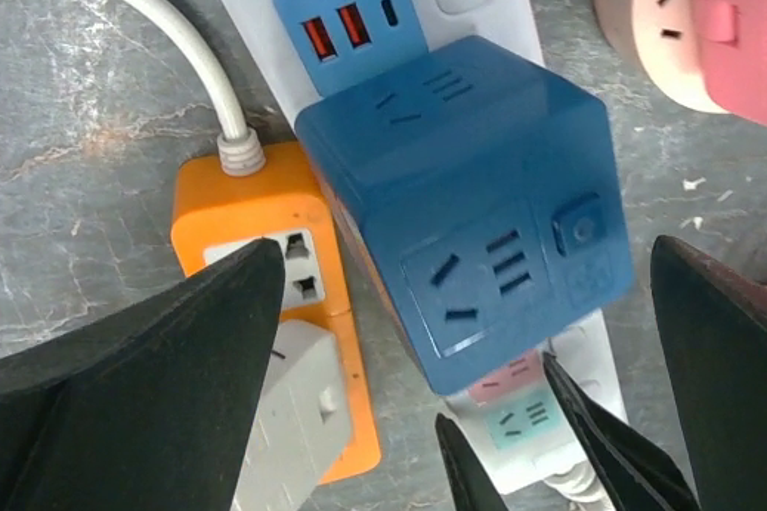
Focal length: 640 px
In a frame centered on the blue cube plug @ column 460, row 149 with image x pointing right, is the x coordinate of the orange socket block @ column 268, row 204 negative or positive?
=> Negative.
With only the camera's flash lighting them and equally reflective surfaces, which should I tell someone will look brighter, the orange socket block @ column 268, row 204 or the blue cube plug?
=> The blue cube plug.
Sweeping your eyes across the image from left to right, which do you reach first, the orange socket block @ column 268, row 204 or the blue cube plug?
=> The orange socket block.
